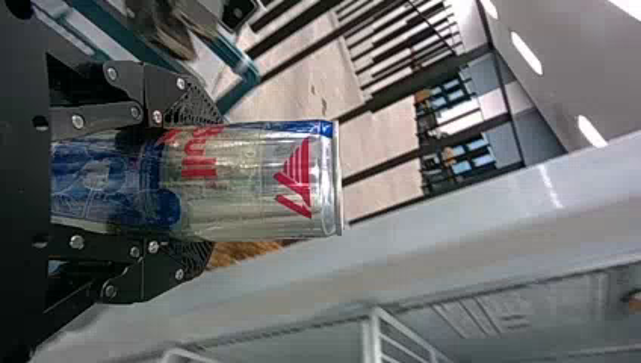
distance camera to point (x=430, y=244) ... 23.6cm
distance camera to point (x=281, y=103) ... 153.9cm
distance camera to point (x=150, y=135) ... 13.7cm
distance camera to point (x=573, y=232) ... 21.4cm
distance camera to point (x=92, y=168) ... 13.6cm
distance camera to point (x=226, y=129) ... 14.1cm
